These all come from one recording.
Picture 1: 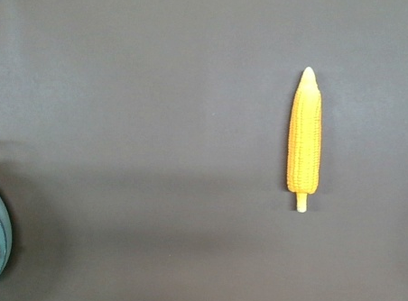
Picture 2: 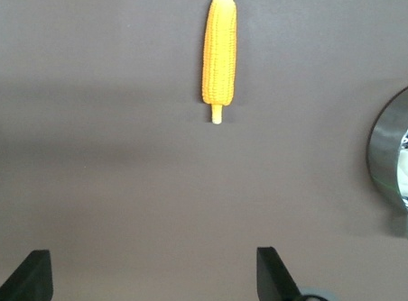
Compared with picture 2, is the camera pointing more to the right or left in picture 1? Left
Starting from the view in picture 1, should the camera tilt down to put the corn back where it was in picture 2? Yes
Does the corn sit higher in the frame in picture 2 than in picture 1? Yes
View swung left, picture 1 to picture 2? No
